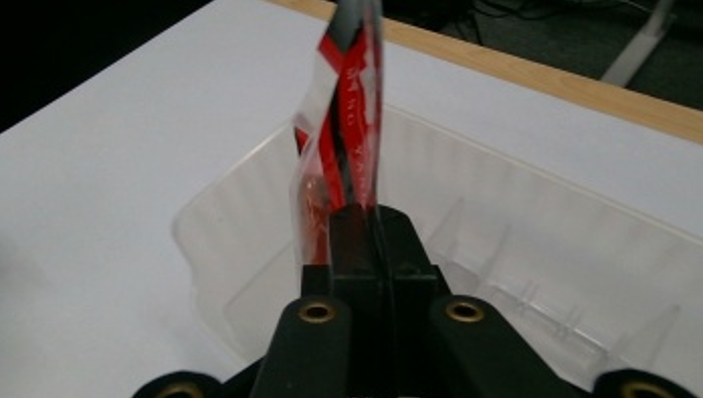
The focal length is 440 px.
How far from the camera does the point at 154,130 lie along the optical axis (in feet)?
1.262

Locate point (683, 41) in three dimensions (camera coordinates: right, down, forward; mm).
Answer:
(1078, -512, 1491)

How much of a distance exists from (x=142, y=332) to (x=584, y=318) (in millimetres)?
256

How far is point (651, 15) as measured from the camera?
159.0 cm

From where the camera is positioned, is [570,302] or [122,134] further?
[122,134]

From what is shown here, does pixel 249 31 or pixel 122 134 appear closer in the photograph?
pixel 122 134

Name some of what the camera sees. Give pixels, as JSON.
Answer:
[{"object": "packet", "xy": [352, 97]}]

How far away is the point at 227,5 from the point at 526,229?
0.442 meters

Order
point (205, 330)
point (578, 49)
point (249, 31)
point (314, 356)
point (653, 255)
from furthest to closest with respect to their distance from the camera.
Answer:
point (578, 49) > point (249, 31) > point (205, 330) > point (653, 255) > point (314, 356)

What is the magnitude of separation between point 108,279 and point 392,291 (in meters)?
0.280

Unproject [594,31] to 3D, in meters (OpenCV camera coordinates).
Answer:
(0.846, -0.584, 1.582)

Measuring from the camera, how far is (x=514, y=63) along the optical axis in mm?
414

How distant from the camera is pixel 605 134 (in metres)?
0.338

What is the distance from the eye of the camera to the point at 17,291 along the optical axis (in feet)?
0.955

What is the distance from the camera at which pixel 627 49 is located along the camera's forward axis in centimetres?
146.3

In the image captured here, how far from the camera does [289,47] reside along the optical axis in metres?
0.444

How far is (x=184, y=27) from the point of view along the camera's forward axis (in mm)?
490

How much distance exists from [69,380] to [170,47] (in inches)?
13.70
